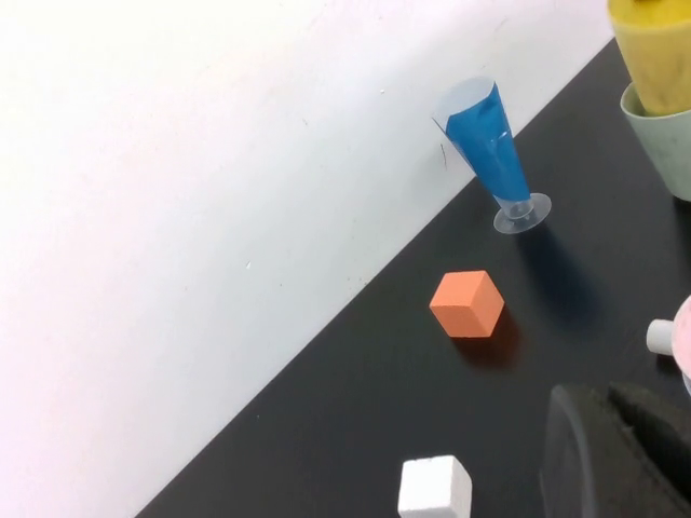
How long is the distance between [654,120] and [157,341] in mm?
426

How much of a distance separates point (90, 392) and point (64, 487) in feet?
0.27

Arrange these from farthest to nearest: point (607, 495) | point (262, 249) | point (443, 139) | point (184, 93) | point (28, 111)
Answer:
point (443, 139)
point (262, 249)
point (184, 93)
point (28, 111)
point (607, 495)

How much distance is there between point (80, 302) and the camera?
521 millimetres

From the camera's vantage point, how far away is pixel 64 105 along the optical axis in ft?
1.61

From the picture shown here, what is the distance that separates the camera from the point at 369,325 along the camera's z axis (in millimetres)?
614

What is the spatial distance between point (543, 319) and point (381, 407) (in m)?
0.14

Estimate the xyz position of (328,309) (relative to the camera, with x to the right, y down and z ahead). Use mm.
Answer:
(-19, 44, 653)

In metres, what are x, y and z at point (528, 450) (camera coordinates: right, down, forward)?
(0.113, 0.116, 0.413)

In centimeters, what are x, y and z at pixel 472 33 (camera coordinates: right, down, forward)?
(13.0, -24.2, 69.1)

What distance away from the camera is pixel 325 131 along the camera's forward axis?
2.018ft

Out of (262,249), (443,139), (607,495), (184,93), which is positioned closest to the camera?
(607,495)

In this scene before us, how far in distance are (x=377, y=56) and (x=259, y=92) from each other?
130 mm

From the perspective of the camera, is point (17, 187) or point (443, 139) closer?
point (17, 187)

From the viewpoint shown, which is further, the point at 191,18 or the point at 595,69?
the point at 595,69

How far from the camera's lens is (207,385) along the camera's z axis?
0.59 m

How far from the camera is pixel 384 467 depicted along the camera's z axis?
46.6 cm

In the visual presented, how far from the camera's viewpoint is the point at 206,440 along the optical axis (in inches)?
23.82

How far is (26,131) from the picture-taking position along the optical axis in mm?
479

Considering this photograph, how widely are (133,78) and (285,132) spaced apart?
0.454 feet

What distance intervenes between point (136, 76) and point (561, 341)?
0.38 meters

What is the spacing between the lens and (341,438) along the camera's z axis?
515 millimetres

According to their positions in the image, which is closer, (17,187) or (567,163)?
(17,187)
